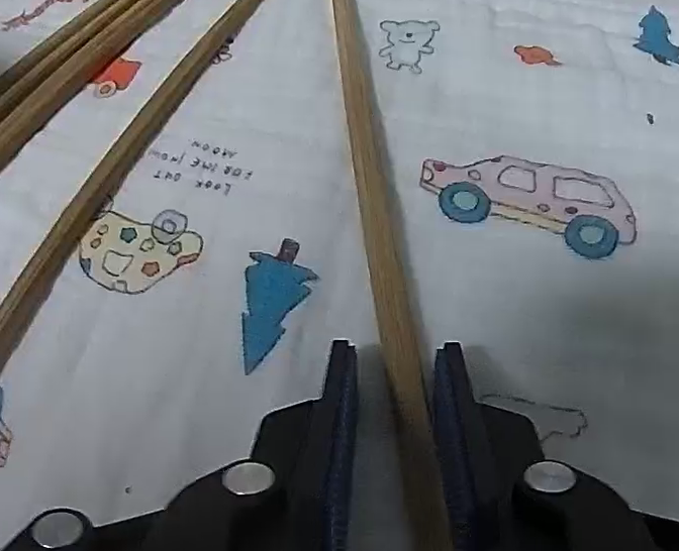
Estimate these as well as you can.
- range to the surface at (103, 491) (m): 0.126
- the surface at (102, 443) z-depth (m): 0.132
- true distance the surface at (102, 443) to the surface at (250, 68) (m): 0.125
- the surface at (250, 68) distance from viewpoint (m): 0.193
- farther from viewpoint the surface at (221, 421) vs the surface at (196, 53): surface at (196, 53)
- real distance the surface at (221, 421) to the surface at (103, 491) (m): 0.032
